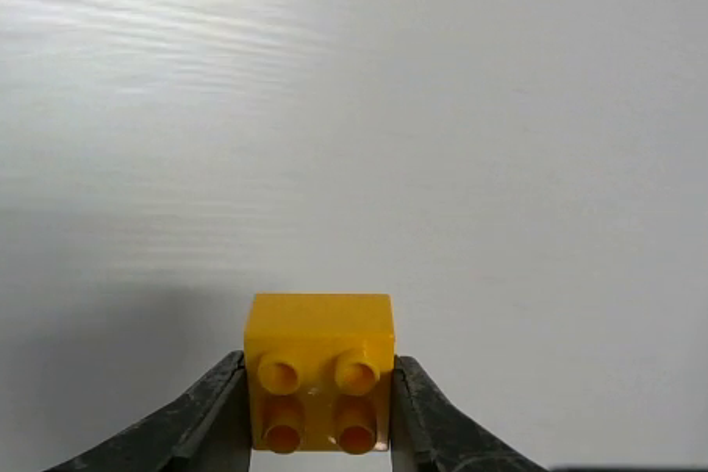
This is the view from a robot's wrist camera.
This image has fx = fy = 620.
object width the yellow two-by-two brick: 3.1cm
